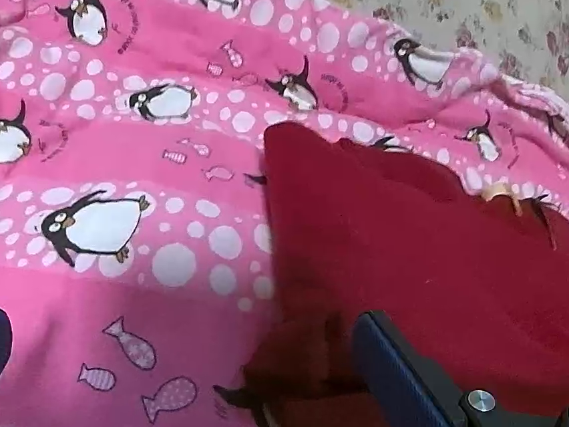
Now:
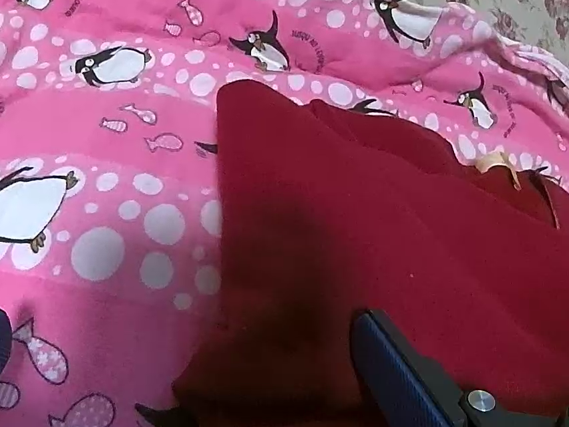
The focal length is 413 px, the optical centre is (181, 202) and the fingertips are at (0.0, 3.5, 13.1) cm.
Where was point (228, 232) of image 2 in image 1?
[277, 249]
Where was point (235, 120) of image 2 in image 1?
[282, 158]
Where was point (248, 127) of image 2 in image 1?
[295, 165]
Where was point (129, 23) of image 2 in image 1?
[176, 63]
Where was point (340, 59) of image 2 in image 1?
[363, 100]
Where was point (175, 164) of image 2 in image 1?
[228, 192]
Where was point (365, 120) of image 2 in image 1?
[385, 155]
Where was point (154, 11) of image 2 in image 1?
[199, 53]
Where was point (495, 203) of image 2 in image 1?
[500, 228]
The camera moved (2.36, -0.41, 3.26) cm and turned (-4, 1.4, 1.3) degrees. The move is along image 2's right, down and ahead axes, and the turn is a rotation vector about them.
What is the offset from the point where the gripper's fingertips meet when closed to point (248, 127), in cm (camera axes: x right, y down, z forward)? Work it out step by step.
In image 1: (295, 165)
Lens distortion: small
With the camera's turn undone = (295, 165) rotated by (4, -1.4, -1.3) degrees = (284, 134)
Shift in x = 284 - 248 = 36 px
Pixels from centre = 284 - 181 = 103 px
Depth = (focal length × move right - pixels from centre × move ahead) / shift = (413 × 2.36 - 103 × 3.26) / 36 = (974.68 - 335.78) / 36 = 638.9 / 36 = 17.7 cm
Right of the camera = (x - centre x) × depth / focal length = (248 - 181) × 17.7 / 413 = 2.9 cm
Down from the camera = (y - centre y) × depth / focal length = (127 - 202) × 17.7 / 413 = -3.2 cm
Offset = (right, down, depth) - fingertips = (2.9, -3.2, 17.7) - (0.0, 3.5, 13.1) = (2.9, -6.7, 4.6) cm
Between the fingers? no
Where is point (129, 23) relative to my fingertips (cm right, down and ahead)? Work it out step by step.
In image 1: (176, 63)
Lens distortion: too large to triangulate
Depth by eye ≈ 28.6 cm
Right of the camera ≈ -3.8 cm
Down from the camera ≈ -13.3 cm
Offset = (right, down, depth) - fingertips = (-3.8, -13.3, 28.6) - (0.0, 3.5, 13.1) = (-3.8, -16.8, 15.5) cm
Between the fingers? no
